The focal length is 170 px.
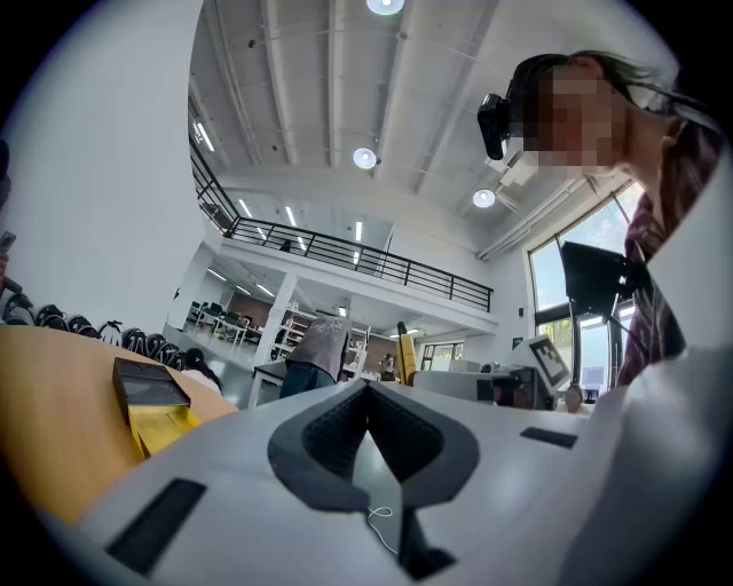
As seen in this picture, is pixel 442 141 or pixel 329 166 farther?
pixel 329 166

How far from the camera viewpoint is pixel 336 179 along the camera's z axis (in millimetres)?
5393

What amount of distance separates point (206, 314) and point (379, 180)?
898.1 cm

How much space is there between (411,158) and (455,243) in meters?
3.098

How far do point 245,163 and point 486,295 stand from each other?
34.174ft

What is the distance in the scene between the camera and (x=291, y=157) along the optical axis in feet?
16.023

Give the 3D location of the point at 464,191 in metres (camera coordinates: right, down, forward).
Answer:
(3.270, -3.435, 4.776)

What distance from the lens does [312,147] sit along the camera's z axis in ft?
15.142

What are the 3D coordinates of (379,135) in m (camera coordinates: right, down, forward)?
(0.408, -4.648, 3.964)

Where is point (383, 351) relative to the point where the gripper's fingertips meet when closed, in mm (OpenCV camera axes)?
(725, 2345, 6932)

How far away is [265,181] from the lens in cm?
527.5

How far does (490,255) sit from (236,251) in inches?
320.27

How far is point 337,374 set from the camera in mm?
1227

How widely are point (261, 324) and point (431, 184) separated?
875.0cm

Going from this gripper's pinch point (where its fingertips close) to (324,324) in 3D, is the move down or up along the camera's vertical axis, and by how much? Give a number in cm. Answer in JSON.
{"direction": "down", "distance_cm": 18.3}

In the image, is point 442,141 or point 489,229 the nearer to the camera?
point 442,141

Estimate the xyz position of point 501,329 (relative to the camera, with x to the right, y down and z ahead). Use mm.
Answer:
(4028, 1015, 4335)

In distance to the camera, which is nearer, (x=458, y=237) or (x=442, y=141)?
(x=442, y=141)

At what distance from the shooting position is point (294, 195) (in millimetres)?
5335

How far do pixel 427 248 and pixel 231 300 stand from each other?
28.978 feet

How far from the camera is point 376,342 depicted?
7.129 m

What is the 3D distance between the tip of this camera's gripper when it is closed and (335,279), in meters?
4.114

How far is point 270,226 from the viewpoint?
513.0 centimetres

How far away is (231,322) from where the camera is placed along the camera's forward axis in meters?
6.495

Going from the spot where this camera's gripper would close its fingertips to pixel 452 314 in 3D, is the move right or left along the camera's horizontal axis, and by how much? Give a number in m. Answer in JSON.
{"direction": "right", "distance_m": 2.305}
